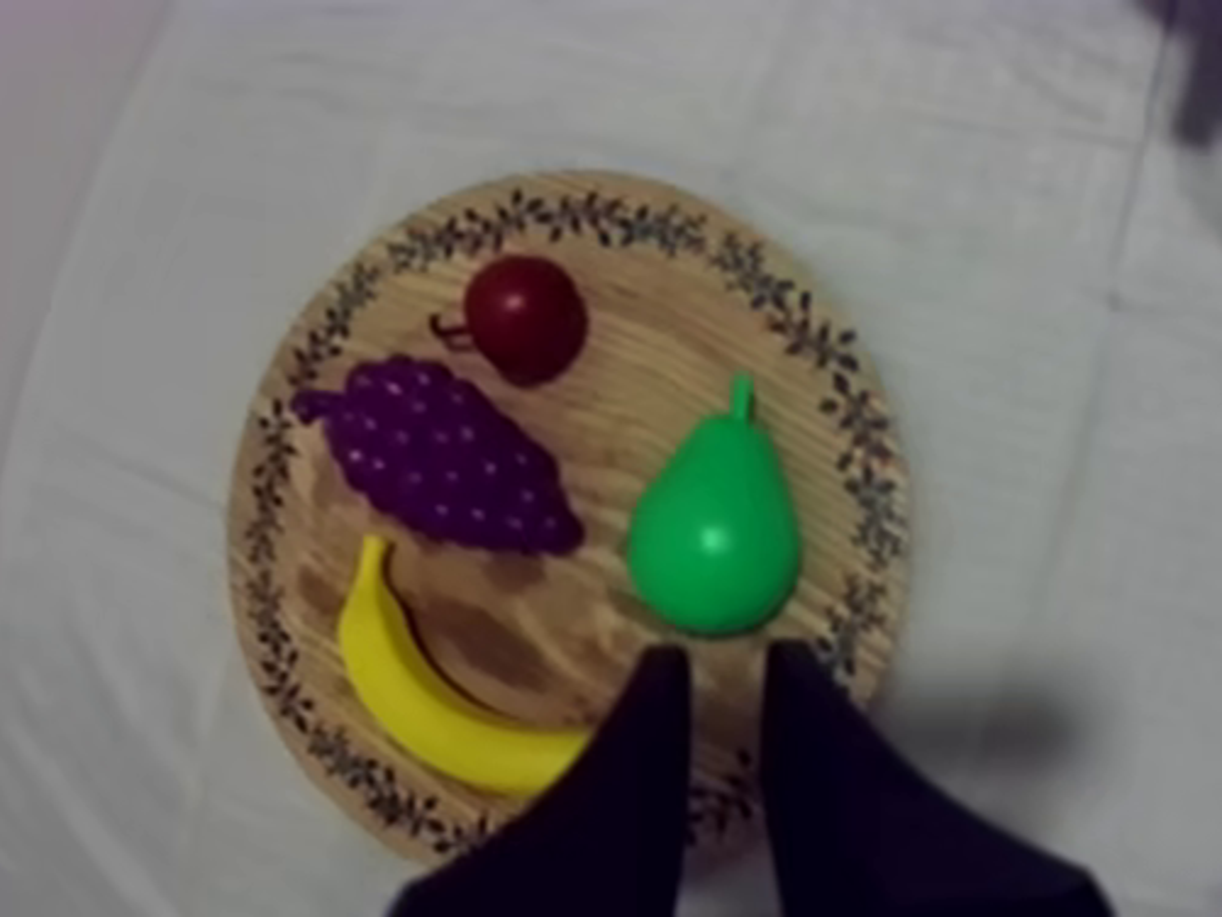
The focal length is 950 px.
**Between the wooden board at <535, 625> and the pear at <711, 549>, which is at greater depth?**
the wooden board

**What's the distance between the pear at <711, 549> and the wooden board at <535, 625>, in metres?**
0.11 metres

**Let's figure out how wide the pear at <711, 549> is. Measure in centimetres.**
6 centimetres

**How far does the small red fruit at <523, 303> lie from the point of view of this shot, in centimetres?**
38 centimetres

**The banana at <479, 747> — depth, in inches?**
14 inches

